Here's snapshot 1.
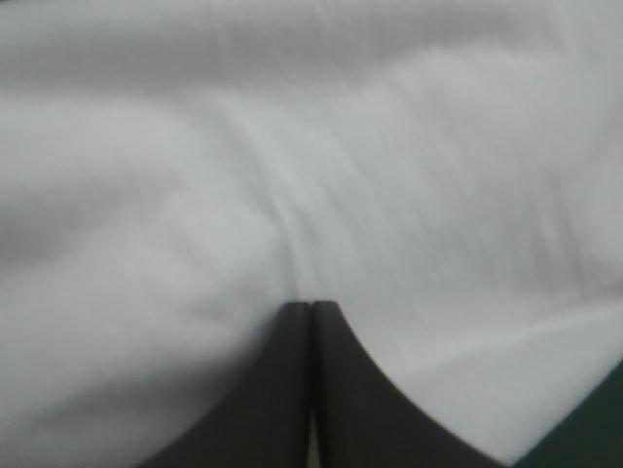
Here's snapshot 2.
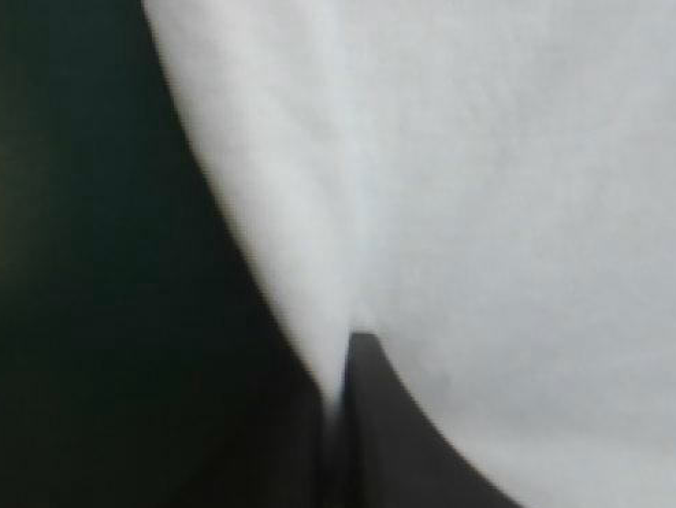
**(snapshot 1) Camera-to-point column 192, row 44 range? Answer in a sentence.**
Point column 192, row 44 lies at roughly 0.117 metres from the camera.

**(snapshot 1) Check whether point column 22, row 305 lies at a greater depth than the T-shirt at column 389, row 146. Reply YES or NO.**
NO

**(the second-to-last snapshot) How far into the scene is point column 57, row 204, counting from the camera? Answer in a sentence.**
Looking through the camera, point column 57, row 204 is about 0.105 metres away.

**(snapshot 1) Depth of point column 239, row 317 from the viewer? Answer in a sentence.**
The distance from the camera to point column 239, row 317 comes out to 0.119 metres.

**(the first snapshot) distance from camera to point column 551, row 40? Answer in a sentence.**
The z-distance from the camera to point column 551, row 40 is 0.168 metres.

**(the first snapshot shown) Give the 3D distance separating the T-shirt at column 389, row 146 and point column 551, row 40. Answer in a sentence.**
Taking depth into account, the T-shirt at column 389, row 146 and point column 551, row 40 are 0.077 metres apart.

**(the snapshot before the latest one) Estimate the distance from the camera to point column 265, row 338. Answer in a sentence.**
Along the camera's viewing axis, point column 265, row 338 is 0.120 metres out.

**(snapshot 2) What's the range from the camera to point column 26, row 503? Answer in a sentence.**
From the lens, point column 26, row 503 is about 0.119 metres away.

